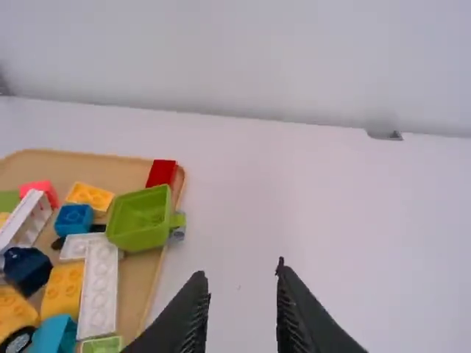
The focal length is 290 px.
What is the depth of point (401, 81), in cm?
52.1
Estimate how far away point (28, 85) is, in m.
0.567
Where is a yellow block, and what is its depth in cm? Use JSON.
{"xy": [62, 290], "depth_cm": 27.0}
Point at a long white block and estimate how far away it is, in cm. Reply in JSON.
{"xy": [98, 294], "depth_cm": 27.1}
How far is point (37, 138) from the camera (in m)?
0.472
